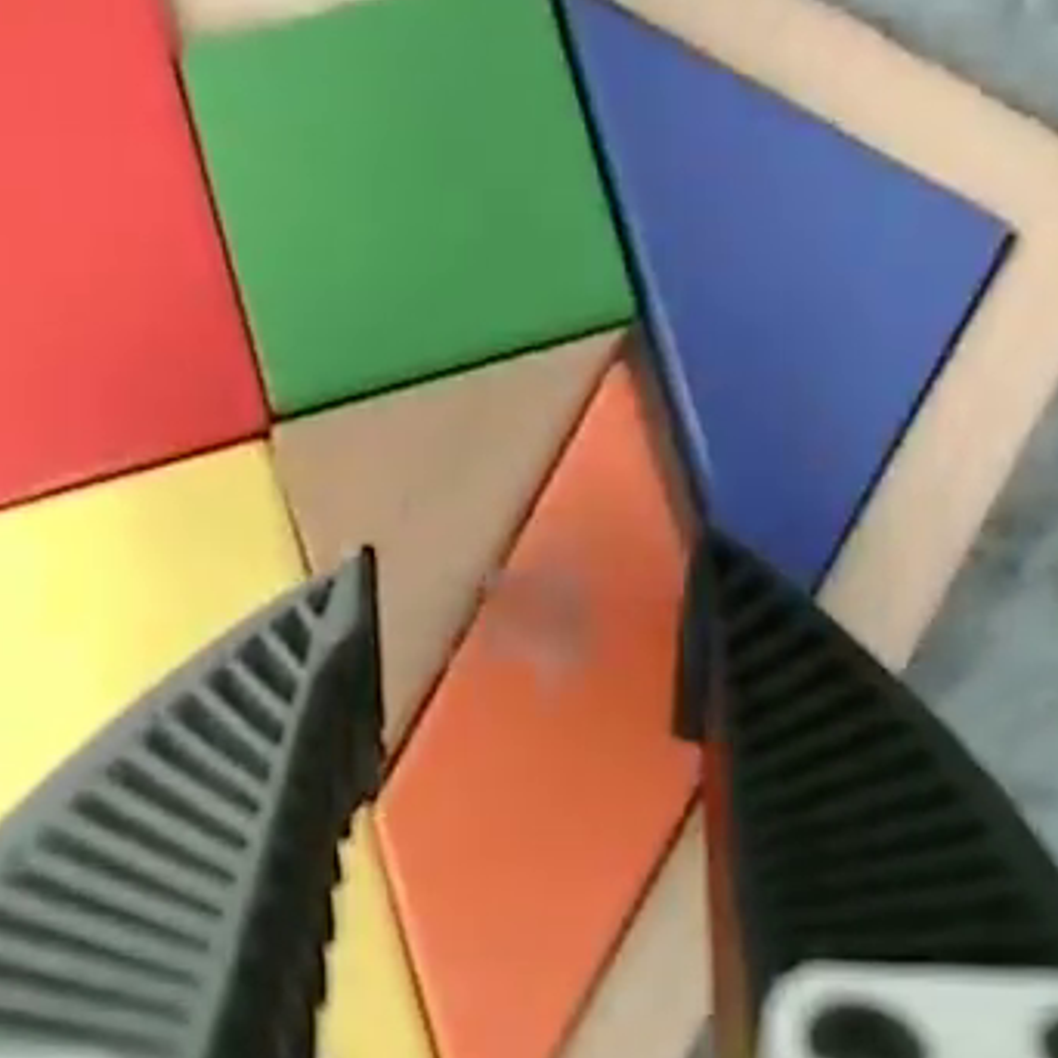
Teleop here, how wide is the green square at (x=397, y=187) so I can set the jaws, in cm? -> Approximately 3.6 cm.
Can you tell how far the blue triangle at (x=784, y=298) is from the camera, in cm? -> Approximately 13.2 cm.
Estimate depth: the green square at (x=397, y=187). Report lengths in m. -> Approximately 0.132 m.
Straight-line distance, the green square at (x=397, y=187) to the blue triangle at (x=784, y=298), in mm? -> Approximately 38 mm.
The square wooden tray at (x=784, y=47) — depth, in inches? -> Approximately 5.2 in.
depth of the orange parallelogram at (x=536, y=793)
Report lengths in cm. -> Approximately 12.7 cm.
